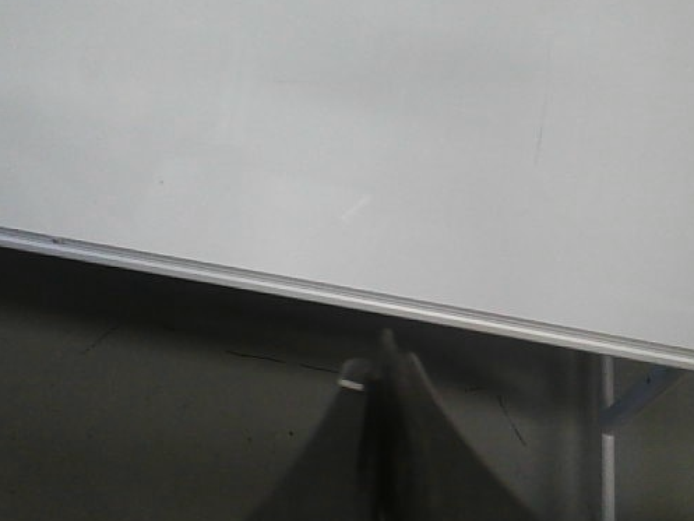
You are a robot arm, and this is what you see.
The depth of the spot at pixel <126, 102> is 0.49 meters.
Of the spot at pixel <180, 259> and the spot at pixel <152, 457>, the shallower in depth is the spot at pixel <180, 259>.
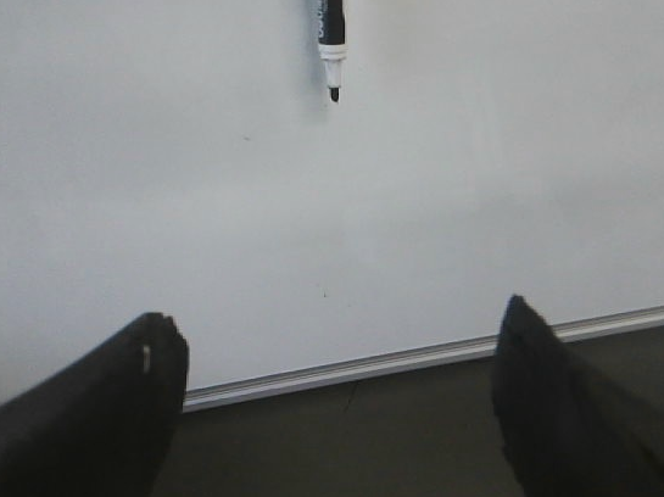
The depth of the spot at pixel <629, 252> is 0.40 meters.
Of the pen seen at <333, 18> and the spot at pixel <635, 457>, the shallower in depth is the spot at pixel <635, 457>.
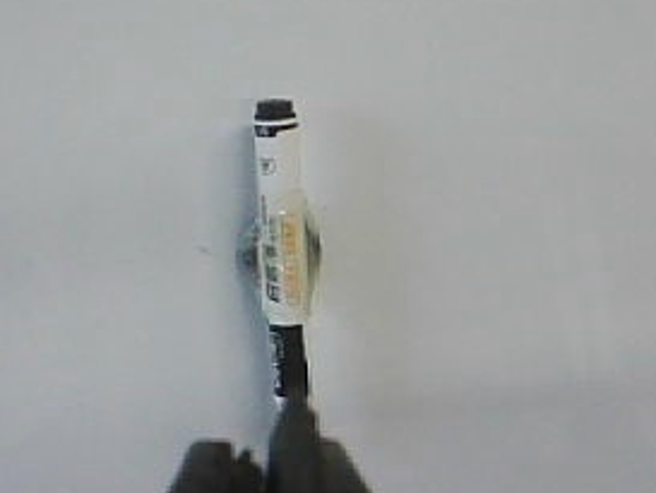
The depth of the white marker pen seen at <282, 239> is 0.41 meters.
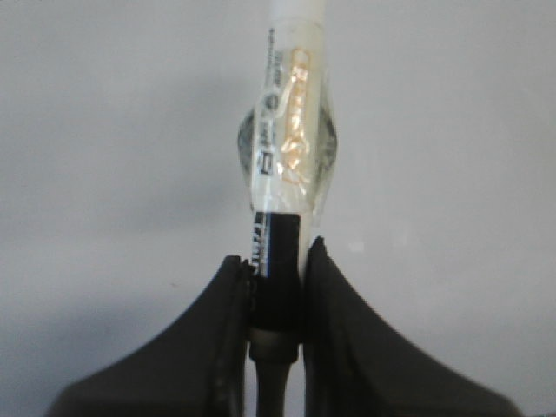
The depth of the white marker pen seen at <287, 155> is 0.11 meters.
